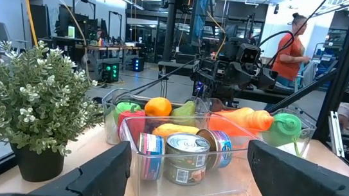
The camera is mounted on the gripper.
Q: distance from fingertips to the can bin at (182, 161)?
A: 0.22 m
